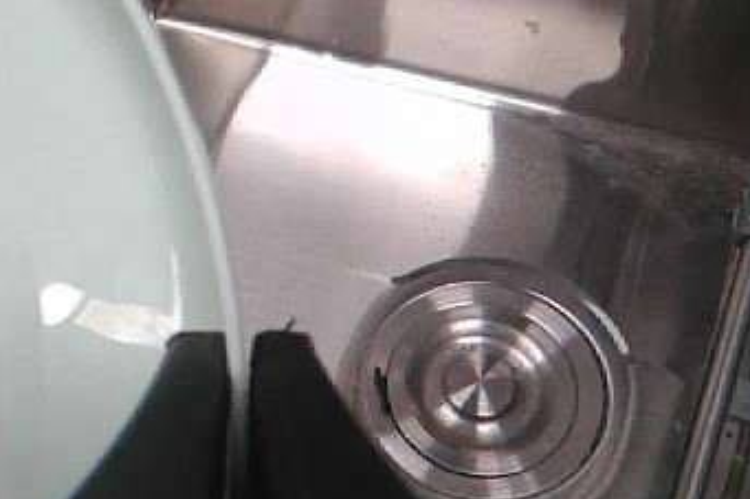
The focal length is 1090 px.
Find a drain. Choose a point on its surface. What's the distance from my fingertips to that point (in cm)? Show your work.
Where the fingertips would meet: pixel (244, 404), depth ≈ 12.0 cm
Drain: pixel (487, 370), depth ≈ 51.7 cm
Ahead = object depth - fingertip depth = 51.7 - 12.0 = 39.7 cm
Right of the fingertips ≈ 11.6 cm
Down from the fingertips ≈ 8.3 cm
Straight-line distance = sqrt(ahead^2 + right^2 + down^2) = sqrt(39.7^2 + 11.6^2 + 8.3^2) = 42.2 cm
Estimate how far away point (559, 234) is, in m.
0.556
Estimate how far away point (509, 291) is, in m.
0.541
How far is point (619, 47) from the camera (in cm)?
55.0
